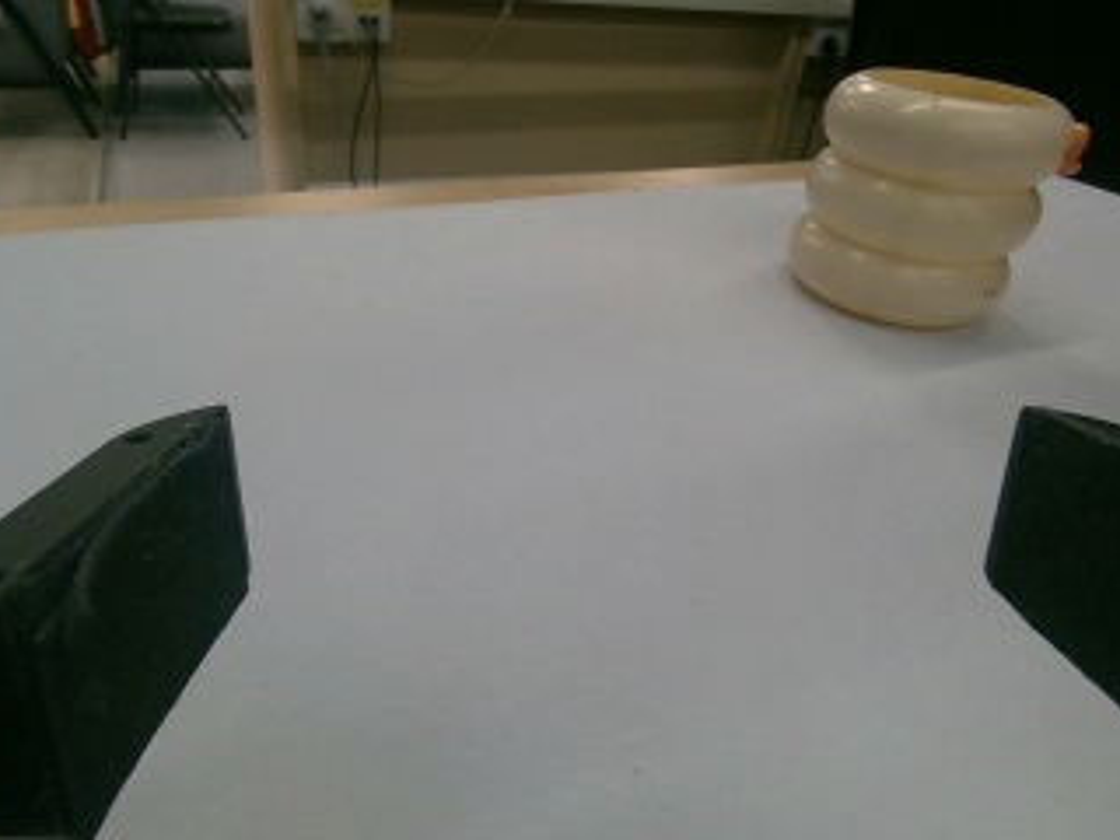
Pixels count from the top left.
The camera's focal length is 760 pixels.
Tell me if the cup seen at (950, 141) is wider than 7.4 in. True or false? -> False.
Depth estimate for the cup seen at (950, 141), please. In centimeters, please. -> About 30.7 cm.
